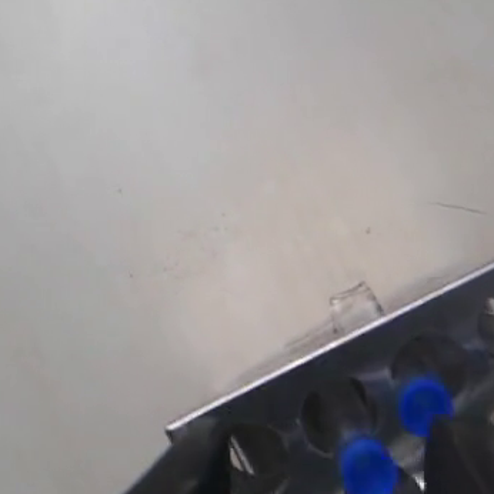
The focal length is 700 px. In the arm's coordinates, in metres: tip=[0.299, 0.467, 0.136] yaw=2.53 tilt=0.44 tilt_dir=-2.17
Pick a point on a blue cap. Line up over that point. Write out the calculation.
Blue cap: pixel (426, 400)
Going straight down, the gripper lands at: (328, 425)
Error right in the image ~ 0.022 m
Error up in the image ~ 0.009 m
Image right, in the arm's axes = (cos(yaw), sin(yaw)) = (cos(2.53), sin(2.53)) = (-0.819, 0.574)
Image up, in the arm's axes = (-sin(yaw), cos(yaw)) = (-0.574, -0.819)
Move = error right * image right + error up * image up = 0.022 * (-0.819, 0.574) + 0.009 * (-0.574, -0.819) = (-0.023, 0.005) m
New position = tip + move = (0.299, 0.467) + (-0.023, 0.005) = (0.276, 0.472) m
Length of the move = sqrt((-0.023)**2 + 0.005**2) = 0.024 m
Already lined up (within 0.02 m)? 0.024 >= 0.02, so no
